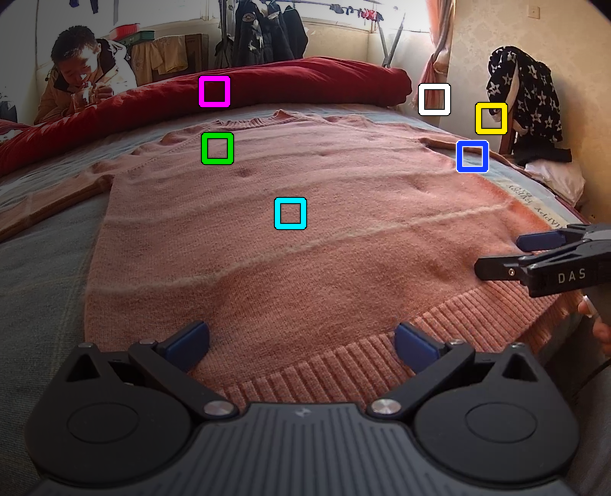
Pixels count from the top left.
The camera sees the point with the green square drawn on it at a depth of thirty-five centimetres.
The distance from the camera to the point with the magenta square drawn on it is sixty-one centimetres.
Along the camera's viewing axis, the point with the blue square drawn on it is forty-six centimetres out.
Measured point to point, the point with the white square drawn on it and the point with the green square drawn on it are one hundred ninety-six centimetres apart.
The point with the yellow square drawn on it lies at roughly one hundred twenty-four centimetres from the camera.
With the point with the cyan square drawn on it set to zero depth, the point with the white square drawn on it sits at one hundred forty-four centimetres.
